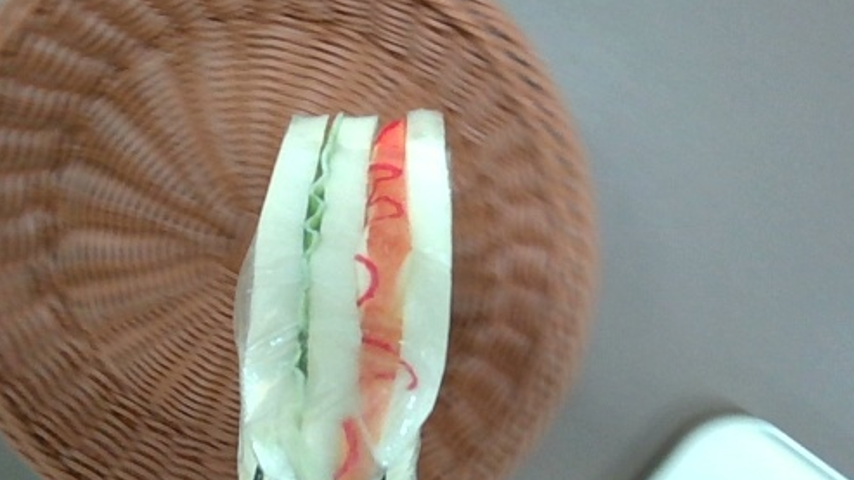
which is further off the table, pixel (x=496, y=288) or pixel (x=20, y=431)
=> pixel (x=20, y=431)
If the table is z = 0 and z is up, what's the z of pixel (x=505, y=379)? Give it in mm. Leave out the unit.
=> 43
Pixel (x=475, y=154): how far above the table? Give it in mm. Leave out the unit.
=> 17
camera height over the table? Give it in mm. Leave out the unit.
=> 335
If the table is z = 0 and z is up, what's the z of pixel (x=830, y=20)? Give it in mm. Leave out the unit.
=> 0
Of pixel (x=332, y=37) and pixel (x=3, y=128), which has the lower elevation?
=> pixel (x=332, y=37)
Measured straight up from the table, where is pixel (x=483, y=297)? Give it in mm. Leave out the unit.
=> 17
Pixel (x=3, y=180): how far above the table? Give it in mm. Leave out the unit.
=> 34
